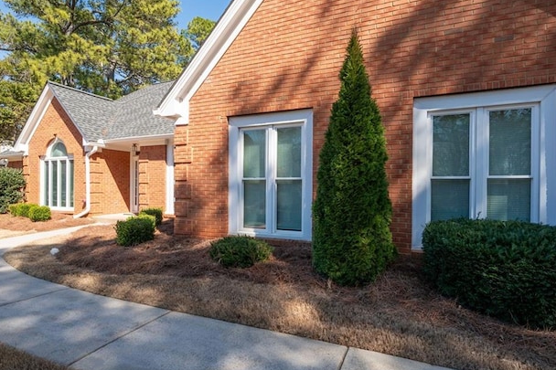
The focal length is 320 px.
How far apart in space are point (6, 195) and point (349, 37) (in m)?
16.2

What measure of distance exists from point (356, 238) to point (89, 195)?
12044mm

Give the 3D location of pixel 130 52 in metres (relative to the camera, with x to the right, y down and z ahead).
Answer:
(-11.07, -9.93, 24.49)

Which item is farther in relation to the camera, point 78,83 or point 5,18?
point 78,83

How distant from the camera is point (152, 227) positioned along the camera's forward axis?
7.86 m

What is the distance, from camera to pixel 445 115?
17.7 ft

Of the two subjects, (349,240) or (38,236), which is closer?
(349,240)

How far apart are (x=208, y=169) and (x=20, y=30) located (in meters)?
22.8

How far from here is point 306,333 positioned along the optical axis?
342cm

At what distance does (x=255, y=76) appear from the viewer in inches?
265

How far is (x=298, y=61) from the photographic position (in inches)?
248

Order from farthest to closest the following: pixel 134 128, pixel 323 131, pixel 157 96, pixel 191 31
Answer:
pixel 191 31, pixel 157 96, pixel 134 128, pixel 323 131

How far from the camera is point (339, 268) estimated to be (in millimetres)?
4517

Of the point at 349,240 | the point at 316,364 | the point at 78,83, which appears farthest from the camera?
the point at 78,83

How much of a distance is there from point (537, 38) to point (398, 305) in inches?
171

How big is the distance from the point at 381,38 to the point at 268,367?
537cm

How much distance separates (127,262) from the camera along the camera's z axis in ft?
19.6

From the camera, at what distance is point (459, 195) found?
17.3 feet

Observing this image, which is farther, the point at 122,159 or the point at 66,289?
the point at 122,159

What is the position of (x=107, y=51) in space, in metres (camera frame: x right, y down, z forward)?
(-12.32, -9.63, 23.60)

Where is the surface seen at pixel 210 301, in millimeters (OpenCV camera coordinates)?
(-862, 1503, 4149)

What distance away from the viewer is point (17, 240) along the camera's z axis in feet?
29.7

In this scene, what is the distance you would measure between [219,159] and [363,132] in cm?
352
